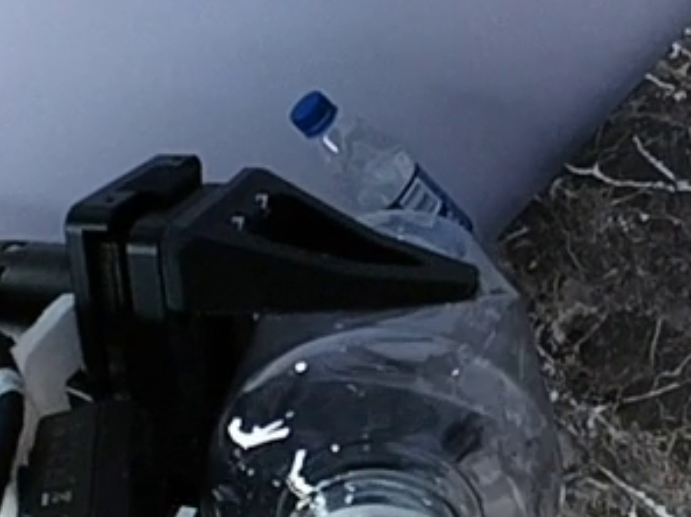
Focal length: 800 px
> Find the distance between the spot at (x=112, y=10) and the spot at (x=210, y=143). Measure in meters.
Approximately 0.135 meters
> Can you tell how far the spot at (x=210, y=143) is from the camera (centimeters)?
Approximately 64.4 centimeters
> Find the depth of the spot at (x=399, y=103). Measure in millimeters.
Approximately 685 millimeters
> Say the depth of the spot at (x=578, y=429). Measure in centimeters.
Approximately 52.4 centimeters
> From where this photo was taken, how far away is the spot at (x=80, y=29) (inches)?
Approximately 22.7 inches
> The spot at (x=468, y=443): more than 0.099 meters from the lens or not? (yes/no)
Yes
